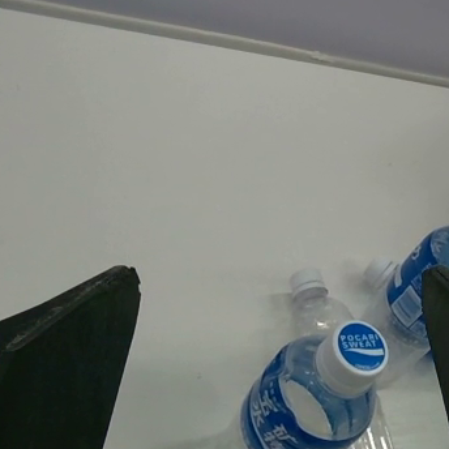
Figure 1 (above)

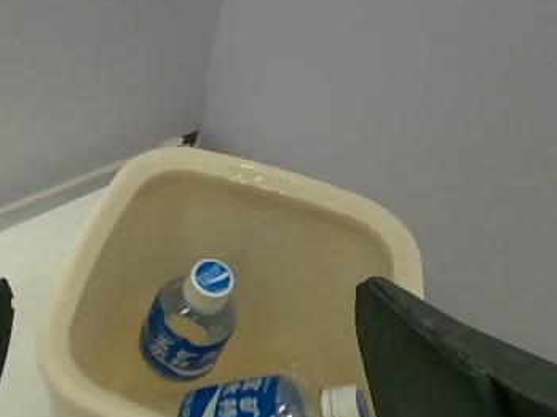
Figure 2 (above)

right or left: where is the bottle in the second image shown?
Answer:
left
